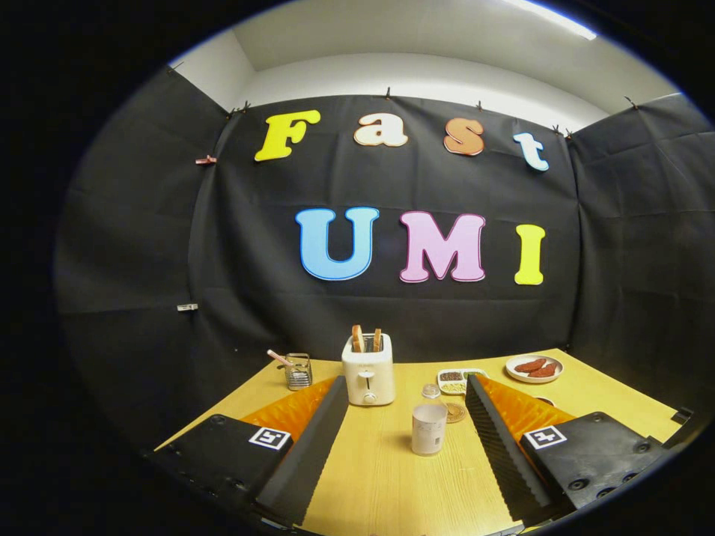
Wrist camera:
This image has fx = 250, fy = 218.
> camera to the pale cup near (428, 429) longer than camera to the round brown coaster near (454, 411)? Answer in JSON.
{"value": false}
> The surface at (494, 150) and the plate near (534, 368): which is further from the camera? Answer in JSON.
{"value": "surface at (494, 150)"}
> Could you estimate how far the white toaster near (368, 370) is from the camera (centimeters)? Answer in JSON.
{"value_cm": 51.4}
